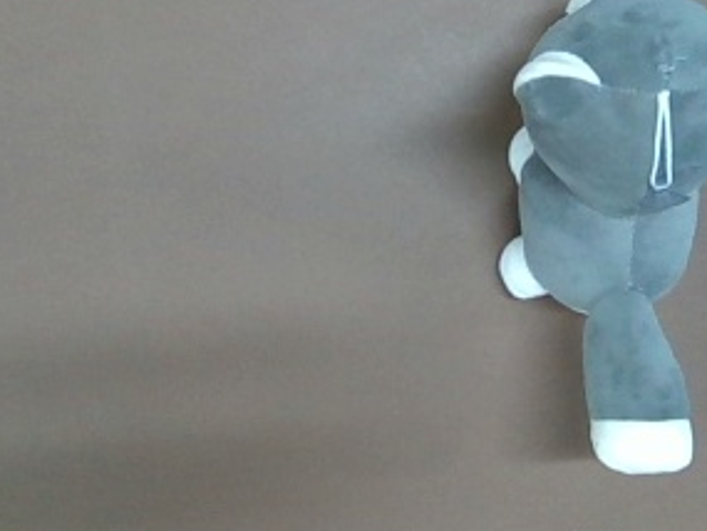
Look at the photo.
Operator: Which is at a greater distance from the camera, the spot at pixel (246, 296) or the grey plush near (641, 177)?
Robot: spot at pixel (246, 296)
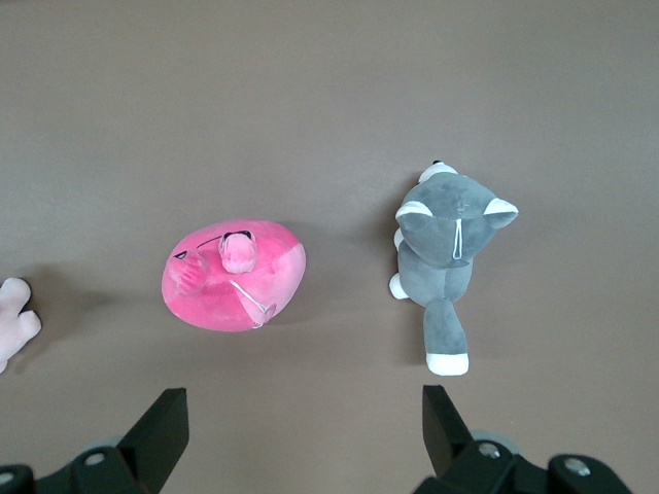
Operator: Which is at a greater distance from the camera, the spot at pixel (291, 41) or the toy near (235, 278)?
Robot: spot at pixel (291, 41)
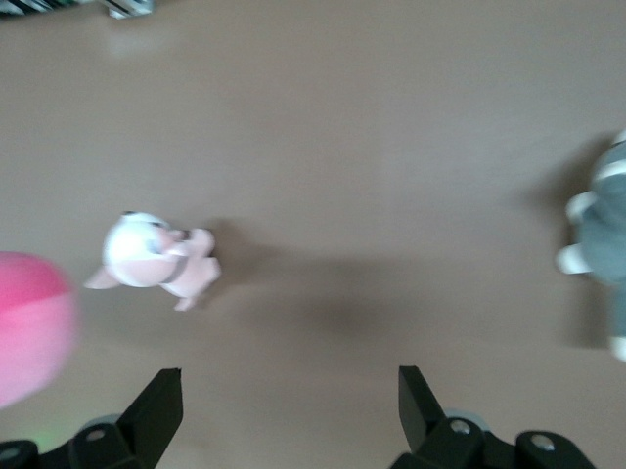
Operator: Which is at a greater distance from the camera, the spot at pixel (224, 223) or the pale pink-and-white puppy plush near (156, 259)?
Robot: spot at pixel (224, 223)
